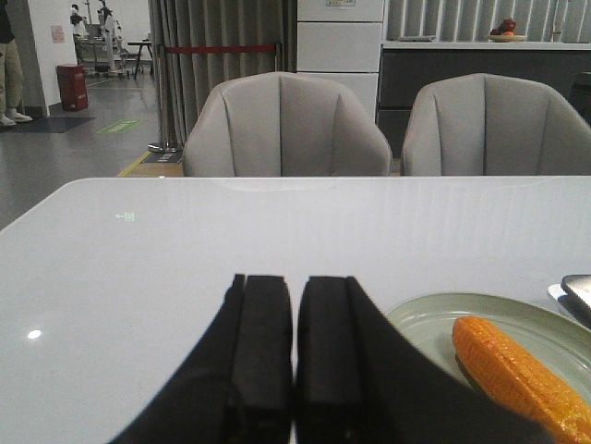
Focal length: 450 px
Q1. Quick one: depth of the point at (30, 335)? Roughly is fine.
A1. 415 mm

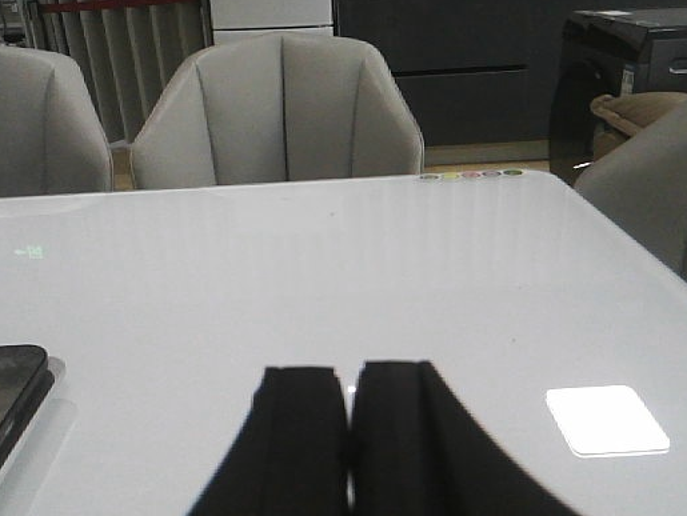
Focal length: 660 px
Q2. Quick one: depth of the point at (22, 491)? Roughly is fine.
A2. 374 mm

